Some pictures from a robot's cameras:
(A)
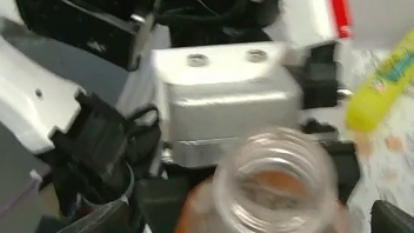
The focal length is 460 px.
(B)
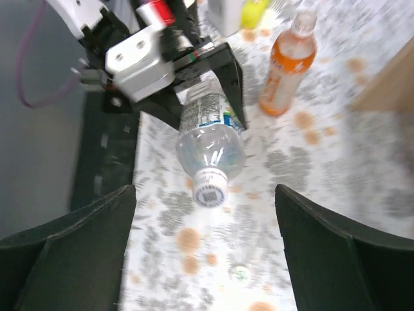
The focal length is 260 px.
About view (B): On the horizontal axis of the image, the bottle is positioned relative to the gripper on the right.
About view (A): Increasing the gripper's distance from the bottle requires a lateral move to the left.
